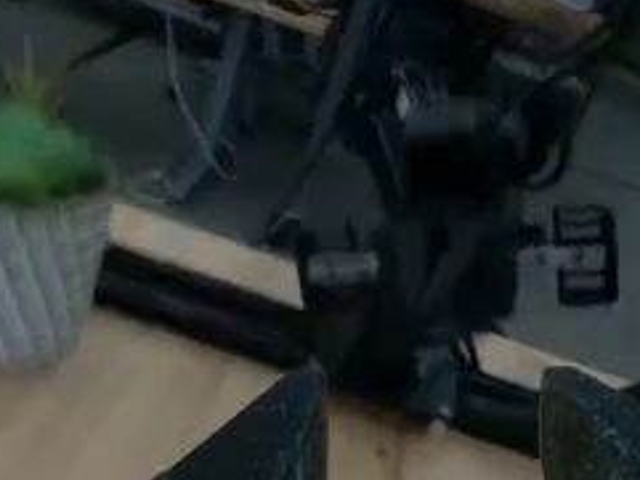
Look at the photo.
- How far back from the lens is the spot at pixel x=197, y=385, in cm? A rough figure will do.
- 64 centimetres
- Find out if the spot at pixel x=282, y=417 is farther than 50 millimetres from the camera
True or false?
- True
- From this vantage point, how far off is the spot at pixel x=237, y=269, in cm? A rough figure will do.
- 82 centimetres
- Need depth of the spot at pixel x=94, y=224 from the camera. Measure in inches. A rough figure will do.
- 23 inches
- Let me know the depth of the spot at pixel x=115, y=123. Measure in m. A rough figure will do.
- 3.58 metres
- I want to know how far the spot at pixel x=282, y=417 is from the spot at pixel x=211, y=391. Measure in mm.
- 569 millimetres
